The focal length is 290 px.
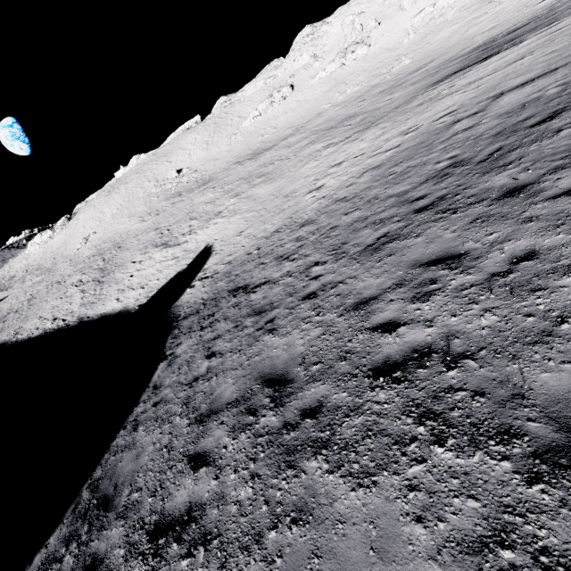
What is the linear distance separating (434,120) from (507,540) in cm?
1843

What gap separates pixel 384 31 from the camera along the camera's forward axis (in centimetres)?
5094

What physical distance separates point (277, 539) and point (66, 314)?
1373 inches

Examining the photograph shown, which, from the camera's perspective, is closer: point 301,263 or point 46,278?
point 301,263

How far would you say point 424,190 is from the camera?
30.9 feet

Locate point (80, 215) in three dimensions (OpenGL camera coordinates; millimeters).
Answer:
(-48186, 16482, -67188)

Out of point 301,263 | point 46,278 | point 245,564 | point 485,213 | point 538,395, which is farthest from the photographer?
point 46,278

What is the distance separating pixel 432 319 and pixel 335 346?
1833 millimetres

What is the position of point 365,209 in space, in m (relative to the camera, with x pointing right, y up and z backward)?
(3.23, 3.09, -11.55)

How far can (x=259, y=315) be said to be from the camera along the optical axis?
948cm

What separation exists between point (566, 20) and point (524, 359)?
26.5 metres

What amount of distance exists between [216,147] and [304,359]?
62995 millimetres

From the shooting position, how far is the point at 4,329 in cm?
3362

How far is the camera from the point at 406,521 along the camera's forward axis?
2.65 meters

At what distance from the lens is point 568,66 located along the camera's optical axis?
413 inches

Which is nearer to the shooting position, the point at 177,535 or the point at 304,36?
the point at 177,535

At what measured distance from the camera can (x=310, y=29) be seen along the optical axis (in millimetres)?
65188

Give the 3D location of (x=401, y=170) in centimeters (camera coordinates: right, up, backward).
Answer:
(508, 501, -1247)

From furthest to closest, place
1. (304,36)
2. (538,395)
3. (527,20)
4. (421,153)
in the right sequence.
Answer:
(304,36), (527,20), (421,153), (538,395)

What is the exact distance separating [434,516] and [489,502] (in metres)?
0.47

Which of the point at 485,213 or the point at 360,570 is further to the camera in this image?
the point at 485,213

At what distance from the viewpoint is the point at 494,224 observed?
5.70 meters

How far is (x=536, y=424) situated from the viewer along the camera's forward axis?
8.88 feet
